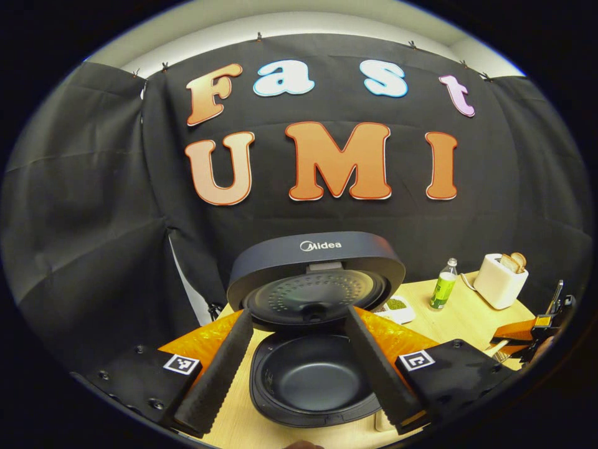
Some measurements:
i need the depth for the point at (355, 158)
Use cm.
61.1cm

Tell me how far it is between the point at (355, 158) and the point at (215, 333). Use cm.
65.4cm

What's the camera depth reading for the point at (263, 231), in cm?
76.7cm

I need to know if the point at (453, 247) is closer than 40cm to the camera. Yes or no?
no

